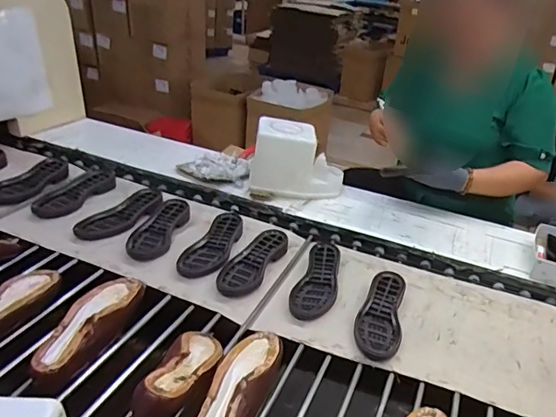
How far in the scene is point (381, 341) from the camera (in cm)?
86.6

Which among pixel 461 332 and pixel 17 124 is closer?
pixel 461 332

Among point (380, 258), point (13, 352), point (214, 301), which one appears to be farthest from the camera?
point (380, 258)

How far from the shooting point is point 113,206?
129.7 centimetres

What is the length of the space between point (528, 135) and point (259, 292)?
855mm

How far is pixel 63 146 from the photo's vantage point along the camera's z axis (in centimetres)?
160.2

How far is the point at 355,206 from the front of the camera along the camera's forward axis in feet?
4.352

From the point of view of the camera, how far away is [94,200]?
4.352 ft

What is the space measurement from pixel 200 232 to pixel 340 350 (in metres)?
0.499

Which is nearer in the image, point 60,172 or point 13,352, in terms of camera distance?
point 13,352

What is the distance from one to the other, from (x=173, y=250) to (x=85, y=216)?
0.283 m

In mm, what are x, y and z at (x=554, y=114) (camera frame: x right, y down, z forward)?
(742, -253, 1244)

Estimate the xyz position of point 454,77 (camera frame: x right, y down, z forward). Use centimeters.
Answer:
(49.9, -36.9, 134.6)

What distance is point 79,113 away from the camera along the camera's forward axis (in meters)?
1.846

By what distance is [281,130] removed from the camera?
51.47 inches

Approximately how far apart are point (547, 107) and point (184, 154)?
41.89 inches

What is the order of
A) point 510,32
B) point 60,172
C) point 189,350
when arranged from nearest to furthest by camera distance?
point 189,350 < point 510,32 < point 60,172

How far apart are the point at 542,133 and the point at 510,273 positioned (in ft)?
1.443

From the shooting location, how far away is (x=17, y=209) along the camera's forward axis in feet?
4.182

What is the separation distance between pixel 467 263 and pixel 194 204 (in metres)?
0.719

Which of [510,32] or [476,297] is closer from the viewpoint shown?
[476,297]

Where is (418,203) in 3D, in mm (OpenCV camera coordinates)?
(419, -16, 1399)

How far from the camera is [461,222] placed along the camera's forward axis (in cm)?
125.5
